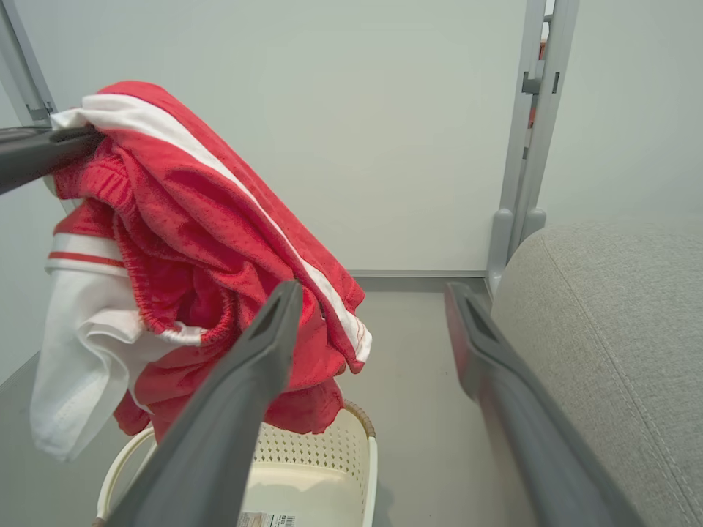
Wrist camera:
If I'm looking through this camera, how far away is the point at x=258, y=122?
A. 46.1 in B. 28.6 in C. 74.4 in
B
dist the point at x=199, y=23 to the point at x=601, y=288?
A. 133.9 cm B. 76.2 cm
B
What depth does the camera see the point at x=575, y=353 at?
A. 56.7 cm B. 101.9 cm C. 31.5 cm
C
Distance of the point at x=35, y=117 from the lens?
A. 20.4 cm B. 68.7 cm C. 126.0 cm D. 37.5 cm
B
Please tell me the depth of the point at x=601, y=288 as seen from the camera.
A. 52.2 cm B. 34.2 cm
B
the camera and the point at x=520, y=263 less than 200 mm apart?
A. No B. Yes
A
